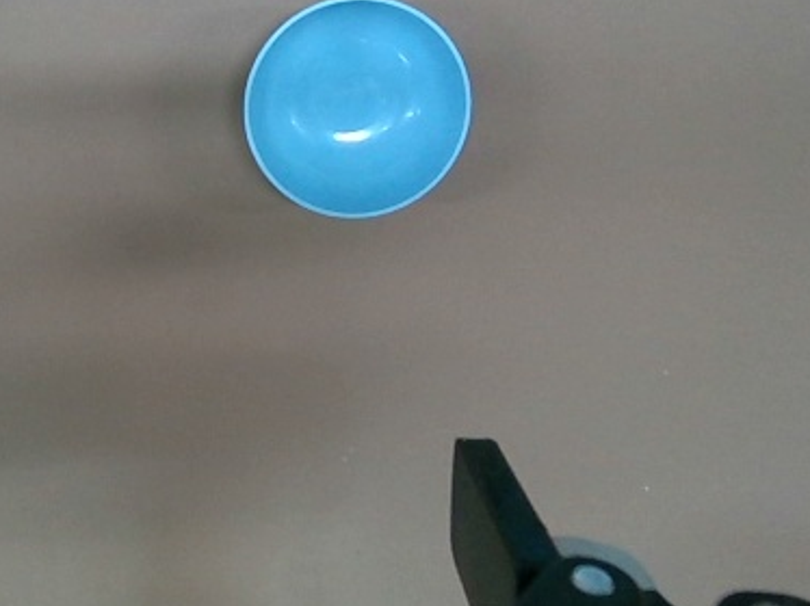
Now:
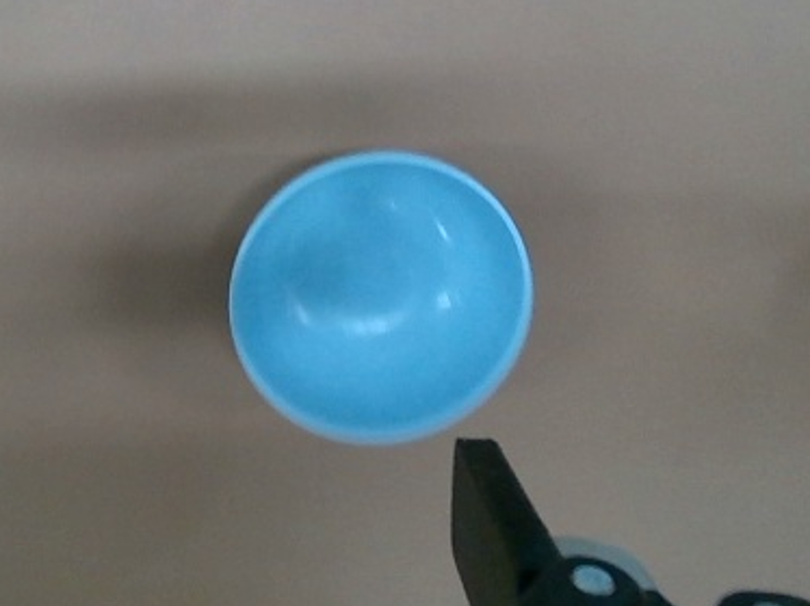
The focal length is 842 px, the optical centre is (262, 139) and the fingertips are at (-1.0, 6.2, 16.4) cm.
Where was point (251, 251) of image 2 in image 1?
[261, 72]
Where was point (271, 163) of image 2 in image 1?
[276, 14]
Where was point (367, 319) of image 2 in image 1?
[349, 131]
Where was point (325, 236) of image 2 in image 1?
[317, 65]
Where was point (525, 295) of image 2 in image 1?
[467, 109]
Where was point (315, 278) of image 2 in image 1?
[310, 98]
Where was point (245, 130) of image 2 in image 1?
out of view
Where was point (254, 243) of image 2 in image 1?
[263, 65]
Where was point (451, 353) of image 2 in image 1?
[412, 156]
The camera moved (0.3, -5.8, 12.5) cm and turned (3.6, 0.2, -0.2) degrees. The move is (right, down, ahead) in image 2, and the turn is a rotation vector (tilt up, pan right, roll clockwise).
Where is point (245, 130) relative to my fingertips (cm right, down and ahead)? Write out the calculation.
In image 1: out of view, so can't triangulate
Depth by eye ≈ 40.2 cm
Right of the camera = (x - centre x) * depth / focal length = (245 - 262) * 40.2 / 842 = -0.8 cm
Down from the camera = (y - centre y) * depth / focal length = (130 - 139) * 40.2 / 842 = -0.4 cm
From the fingertips = (right, down, depth) - fingertips = (-0.8, -0.4, 40.2) - (-1.0, 6.2, 16.4) = (0.2, -6.6, 23.8) cm
Would the fingertips close on that exact spot? no
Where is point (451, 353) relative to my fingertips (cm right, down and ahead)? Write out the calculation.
In image 1: (412, 156)
Lens distortion: small
With the camera's turn undone = (412, 156) rotated by (-3.6, -0.2, 0.2) degrees = (409, 210)
Disparity in y = 210 - 353 = -143 px
Pixels from centre = 210 - 139 = 71 px
Depth = (focal length * move down - pixels from centre * move ahead) / disparity = (842 * (-5.8) - 71 * 12.5) / (-143) = (-4883.6 - 887.5) / (-143) = -5771.1 / (-143) = 40.4 cm
Right of the camera = (x - centre x) * depth / focal length = (451 - 262) * 40.4 / 842 = 9.1 cm
Down from the camera = (y - centre y) * depth / focal length = (353 - 139) * 40.4 / 842 = 10.3 cm
From the fingertips = (right, down, depth) - fingertips = (9.1, 10.3, 40.4) - (-1.0, 6.2, 16.4) = (10.1, 4.1, 24.0) cm
Would the fingertips close on that exact spot? no
